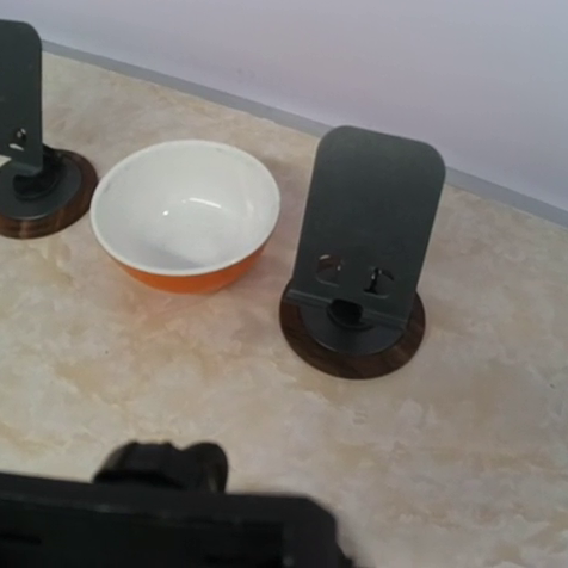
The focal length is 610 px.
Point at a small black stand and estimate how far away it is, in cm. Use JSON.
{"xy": [350, 239], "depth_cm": 32.4}
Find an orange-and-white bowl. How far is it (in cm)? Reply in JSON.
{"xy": [185, 213], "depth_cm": 41.4}
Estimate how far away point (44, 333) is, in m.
0.371
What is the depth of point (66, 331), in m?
0.374
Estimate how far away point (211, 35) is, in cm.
52.4
